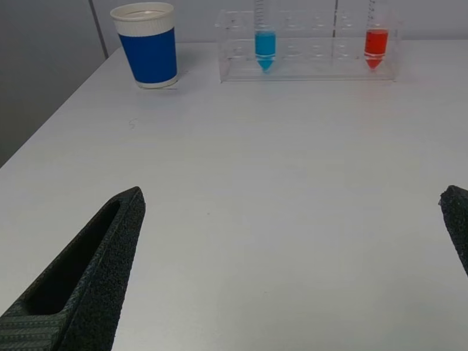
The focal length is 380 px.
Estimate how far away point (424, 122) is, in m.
0.424
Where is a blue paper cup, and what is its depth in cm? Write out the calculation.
Position in the image: (143, 19)
Opposite edges: (123, 46), (174, 43)
Size in the image = √((174 − 123)² + (46 − 43)²) = 51 px
Physical size ≈ 6.4 cm
Depth = focal length × physical size / size in the image = 380 × 6.4 / 51 = 47.7 cm
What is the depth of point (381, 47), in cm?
48.8
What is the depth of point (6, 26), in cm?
69.1
